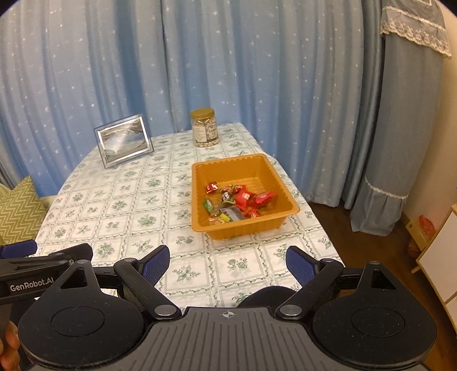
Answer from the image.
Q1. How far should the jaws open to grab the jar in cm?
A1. Around 9.5 cm

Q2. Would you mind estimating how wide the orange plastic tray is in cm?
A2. Around 21.7 cm

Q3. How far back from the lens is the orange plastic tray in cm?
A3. Around 63.0 cm

